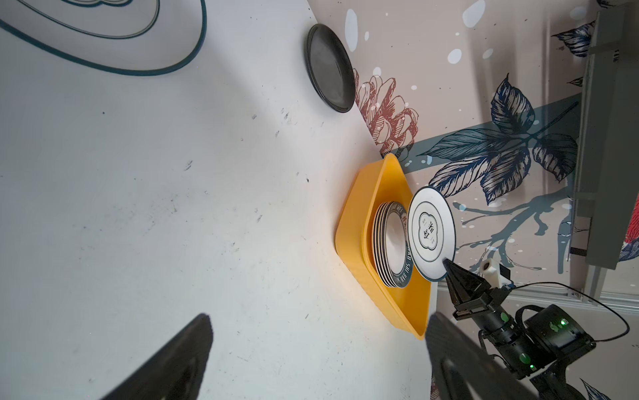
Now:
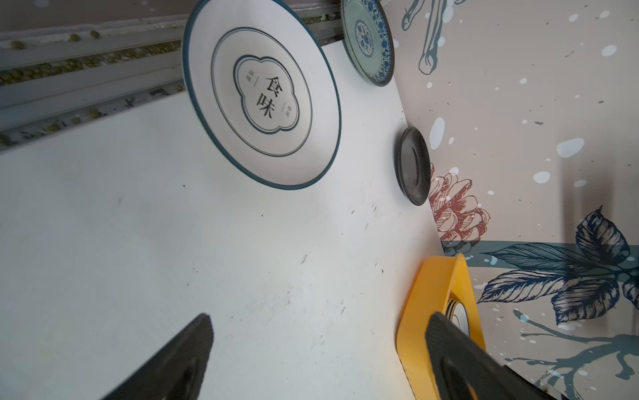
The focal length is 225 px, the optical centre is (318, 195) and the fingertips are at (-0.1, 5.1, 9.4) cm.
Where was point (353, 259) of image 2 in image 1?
[264, 167]
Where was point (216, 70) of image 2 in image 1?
out of view
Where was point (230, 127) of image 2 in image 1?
out of view
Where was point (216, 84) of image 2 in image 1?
out of view
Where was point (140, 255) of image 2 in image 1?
out of view
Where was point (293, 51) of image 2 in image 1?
out of view
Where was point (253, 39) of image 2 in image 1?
out of view
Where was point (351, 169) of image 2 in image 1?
[243, 67]
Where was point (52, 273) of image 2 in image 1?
out of view
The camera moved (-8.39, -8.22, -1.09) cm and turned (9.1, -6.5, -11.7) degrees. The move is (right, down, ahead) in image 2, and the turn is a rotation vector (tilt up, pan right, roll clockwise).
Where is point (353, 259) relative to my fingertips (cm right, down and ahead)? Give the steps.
Same point in image 1: (264, 167)
Lens distortion: small, but non-square pixels can throw off triangulation
Depth ≈ 31.9 cm
Right of the camera ≈ 5.0 cm
Down from the camera ≈ 8.5 cm
From the fingertips = (right, down, depth) − fingertips = (5.0, 8.5, 31.9) − (-0.1, 5.1, 9.4) = (5.1, 3.4, 22.5) cm
If I closed now, would that point be between the fingertips? no
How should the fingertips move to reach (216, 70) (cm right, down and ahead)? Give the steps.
Same point in image 1: out of view, so can't triangulate
Depth ≈ 19.0 cm
Right of the camera ≈ -8.6 cm
Down from the camera ≈ -9.8 cm
From the fingertips = (right, down, depth) − fingertips = (-8.6, -9.8, 19.0) − (-0.1, 5.1, 9.4) = (-8.5, -14.9, 9.6) cm
If I closed now, would that point be between the fingertips? no
